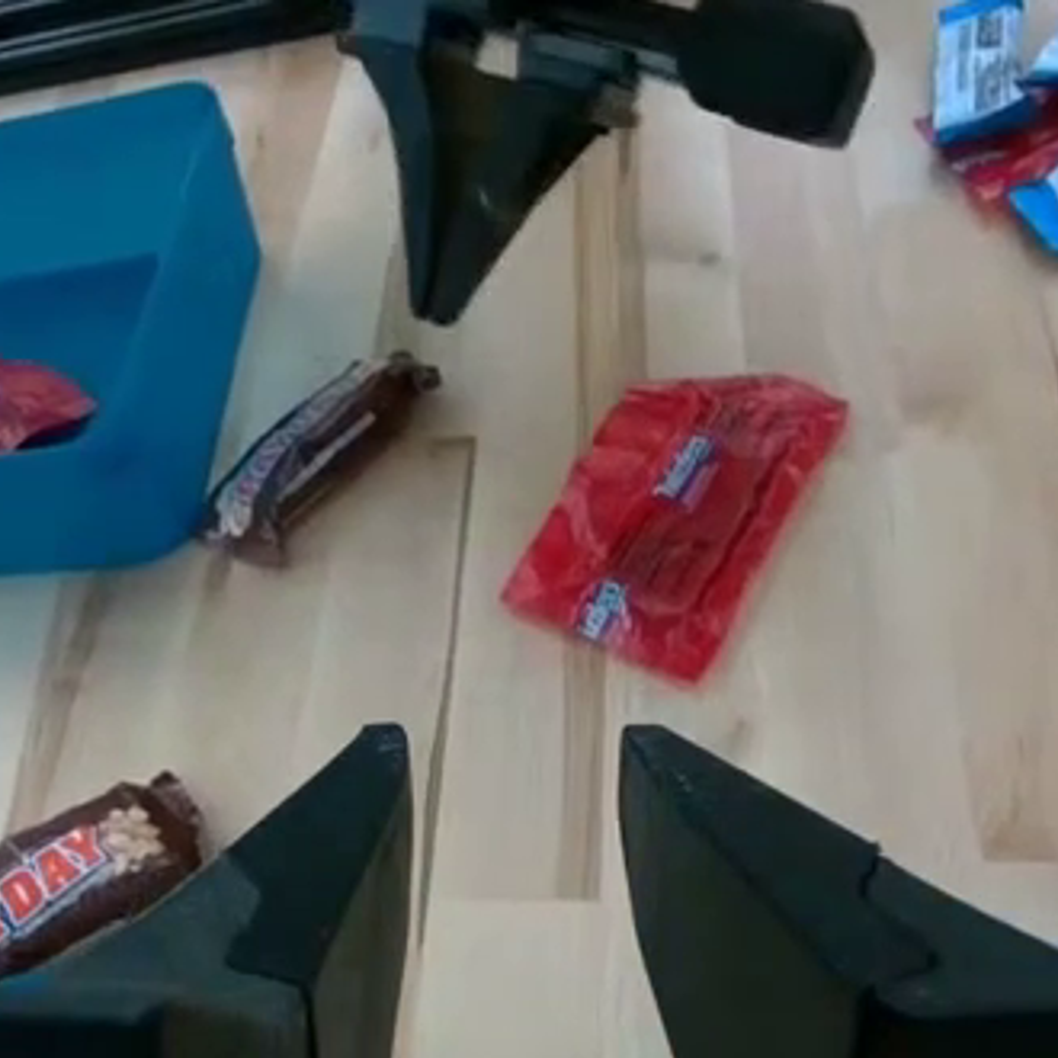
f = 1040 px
Put a dot at the midpoint of the red packet at column 694, row 469 and the brown PayDay bar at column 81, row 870: is the red packet at column 694, row 469 to the dot's left or right?

right

If this photo were cut into a left photo and a right photo, which one, left or right, would the brown PayDay bar mostly be missing from?

right

